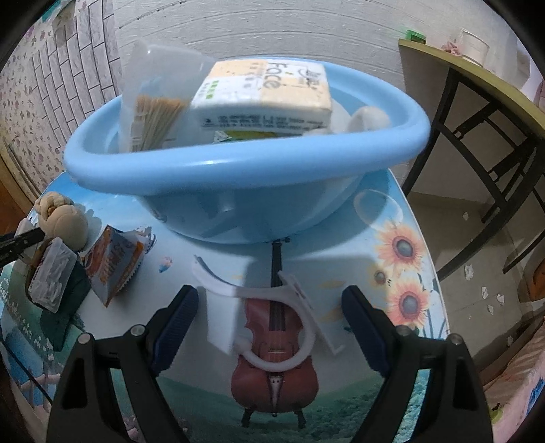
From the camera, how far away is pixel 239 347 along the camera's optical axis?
10.0 cm

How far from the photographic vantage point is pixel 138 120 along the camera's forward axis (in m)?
0.08

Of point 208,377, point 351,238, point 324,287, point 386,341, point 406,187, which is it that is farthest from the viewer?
point 406,187

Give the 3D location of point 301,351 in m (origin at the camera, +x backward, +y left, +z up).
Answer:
(-0.091, -0.016, -0.060)

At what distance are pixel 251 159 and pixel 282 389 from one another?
0.11 metres

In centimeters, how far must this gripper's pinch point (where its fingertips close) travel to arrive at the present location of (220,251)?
4.2

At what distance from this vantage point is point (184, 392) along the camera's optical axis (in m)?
0.08

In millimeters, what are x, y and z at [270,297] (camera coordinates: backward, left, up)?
(-110, 0, -37)

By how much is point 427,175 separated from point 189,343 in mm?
1057

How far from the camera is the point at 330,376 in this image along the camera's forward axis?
0.291ft

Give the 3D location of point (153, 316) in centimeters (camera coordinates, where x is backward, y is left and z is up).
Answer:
(-7.8, 5.2, -3.9)

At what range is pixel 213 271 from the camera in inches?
5.08

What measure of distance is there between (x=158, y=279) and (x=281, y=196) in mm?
102

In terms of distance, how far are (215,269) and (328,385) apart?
98 millimetres

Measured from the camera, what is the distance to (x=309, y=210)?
4.03 inches

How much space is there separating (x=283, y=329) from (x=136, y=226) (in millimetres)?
143

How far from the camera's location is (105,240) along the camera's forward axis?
0.10m

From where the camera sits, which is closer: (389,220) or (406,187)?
(389,220)

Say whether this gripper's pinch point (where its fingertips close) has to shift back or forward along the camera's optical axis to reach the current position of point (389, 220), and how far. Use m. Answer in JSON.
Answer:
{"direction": "forward", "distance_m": 0.024}

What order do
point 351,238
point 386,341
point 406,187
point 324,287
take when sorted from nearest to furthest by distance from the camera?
1. point 386,341
2. point 324,287
3. point 351,238
4. point 406,187

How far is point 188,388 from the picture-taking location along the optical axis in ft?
0.27

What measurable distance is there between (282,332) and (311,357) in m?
0.02

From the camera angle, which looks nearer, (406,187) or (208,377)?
(208,377)

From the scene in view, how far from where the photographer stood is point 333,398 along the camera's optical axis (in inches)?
3.17

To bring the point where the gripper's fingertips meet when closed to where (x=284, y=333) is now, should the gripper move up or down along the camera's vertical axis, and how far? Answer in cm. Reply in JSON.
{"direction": "down", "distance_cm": 2.0}

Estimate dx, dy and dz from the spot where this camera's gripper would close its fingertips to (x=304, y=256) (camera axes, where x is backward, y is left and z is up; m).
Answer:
(-0.006, -0.022, 0.019)

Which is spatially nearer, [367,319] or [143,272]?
[367,319]
